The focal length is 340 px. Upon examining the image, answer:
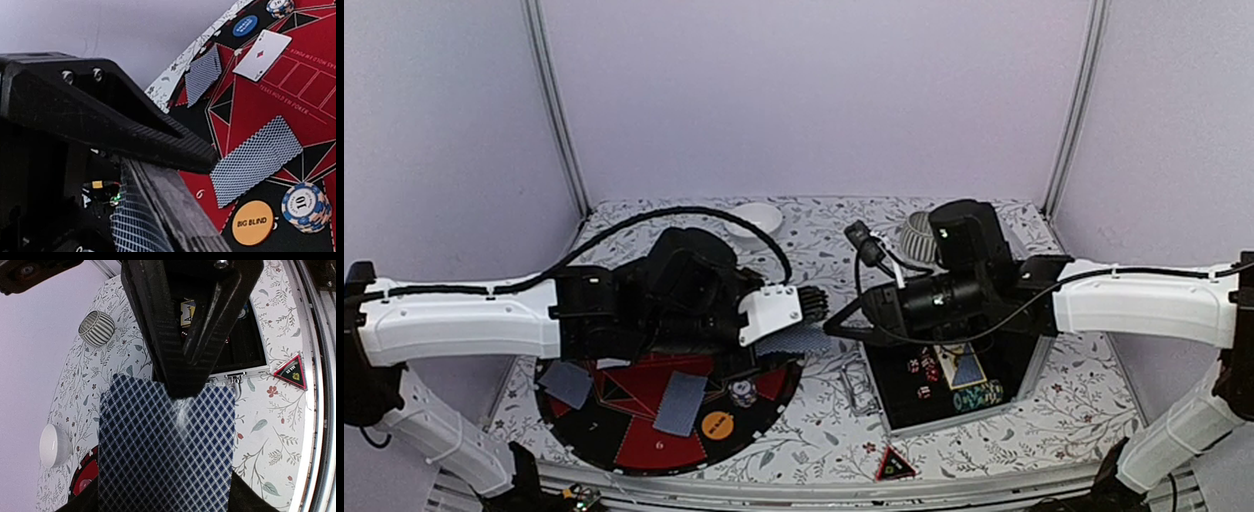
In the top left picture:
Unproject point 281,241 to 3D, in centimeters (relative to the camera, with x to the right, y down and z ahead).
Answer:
(10.7, 10.9, 29.3)

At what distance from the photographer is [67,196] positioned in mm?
175

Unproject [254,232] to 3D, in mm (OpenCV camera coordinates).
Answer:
(87, 107, 318)

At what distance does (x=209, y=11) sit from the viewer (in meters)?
0.676

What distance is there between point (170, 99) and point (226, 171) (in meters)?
0.216

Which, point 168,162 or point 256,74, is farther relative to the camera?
point 256,74

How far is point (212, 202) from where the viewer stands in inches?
15.06

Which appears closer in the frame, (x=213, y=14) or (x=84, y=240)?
(x=84, y=240)

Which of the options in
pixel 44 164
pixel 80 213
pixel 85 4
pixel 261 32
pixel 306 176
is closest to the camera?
pixel 44 164

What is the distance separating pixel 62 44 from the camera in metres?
0.642

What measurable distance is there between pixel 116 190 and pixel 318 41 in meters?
0.370

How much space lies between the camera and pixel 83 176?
0.183 m

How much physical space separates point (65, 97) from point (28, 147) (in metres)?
0.039

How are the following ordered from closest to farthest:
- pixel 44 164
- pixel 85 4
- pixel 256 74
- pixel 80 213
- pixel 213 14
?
pixel 44 164 → pixel 80 213 → pixel 256 74 → pixel 85 4 → pixel 213 14

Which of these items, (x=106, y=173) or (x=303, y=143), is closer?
(x=303, y=143)

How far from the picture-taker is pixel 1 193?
0.411ft

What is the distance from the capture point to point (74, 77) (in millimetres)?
127

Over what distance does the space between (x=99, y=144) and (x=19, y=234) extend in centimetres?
7.7

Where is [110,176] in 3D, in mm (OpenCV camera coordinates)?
(-94, 82, 540)

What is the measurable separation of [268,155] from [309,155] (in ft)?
0.167

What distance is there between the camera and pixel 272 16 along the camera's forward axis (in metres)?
0.499

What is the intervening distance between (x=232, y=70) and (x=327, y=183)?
0.251 m

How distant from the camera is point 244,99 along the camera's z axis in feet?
1.445
